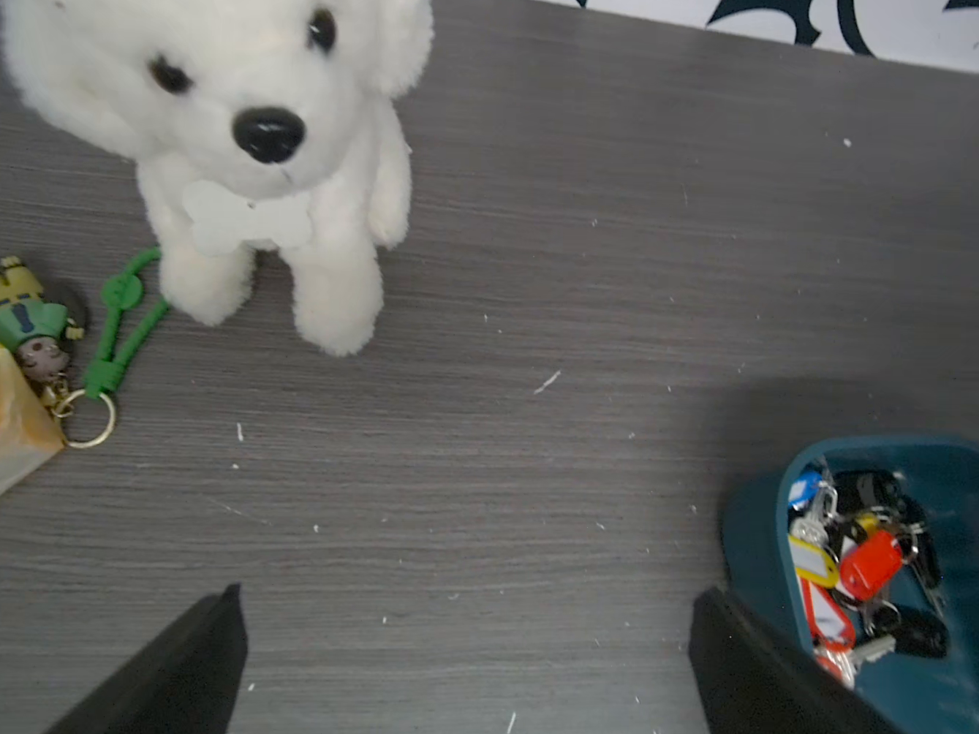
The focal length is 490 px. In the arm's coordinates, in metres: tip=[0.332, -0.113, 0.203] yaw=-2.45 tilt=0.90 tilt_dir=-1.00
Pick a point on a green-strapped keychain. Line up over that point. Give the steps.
Green-strapped keychain: at (115, 328)
Spot straight below the gripper: (405, 599)
Gap right in the picture ≈ -0.177 m
Gap up in the picture ≈ 0.136 m
Picture right, in the arm's axes = (cos(yaw), sin(yaw)) = (cos(-2.45), sin(-2.45)) = (-0.770, -0.638)
Picture up, in the arm's axes = (-sin(yaw), cos(yaw)) = (0.638, -0.770)
Move = gap right · picture right + gap up · picture up = -0.177 · (-0.770, -0.638) + 0.136 · (0.638, -0.770) = (0.223, 0.008) m
Target = tip + move = (0.332, -0.113) + (0.223, 0.008) = (0.555, -0.105) m
Distance to move = √(0.223² + 0.008²) = 0.223 m
Lined up before moving (within 0.02 m)? 0.223 ≥ 0.02, so no
